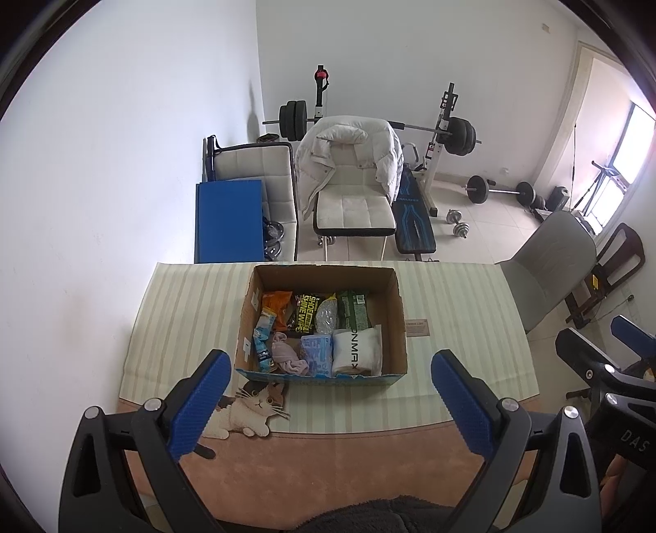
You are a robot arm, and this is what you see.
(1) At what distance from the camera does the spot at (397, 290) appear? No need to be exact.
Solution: about 0.54 metres
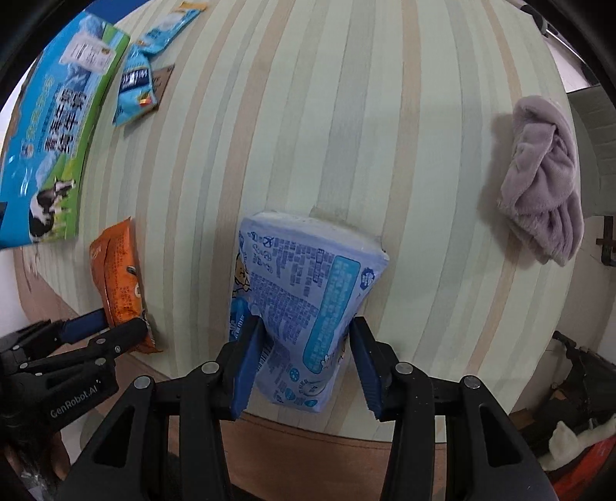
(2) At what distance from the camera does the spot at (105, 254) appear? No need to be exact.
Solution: about 0.13 metres
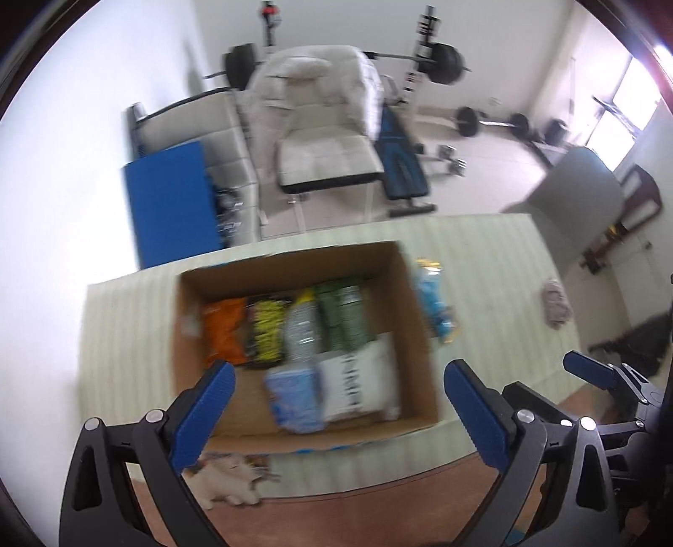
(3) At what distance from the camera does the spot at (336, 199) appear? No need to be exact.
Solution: about 1.47 metres
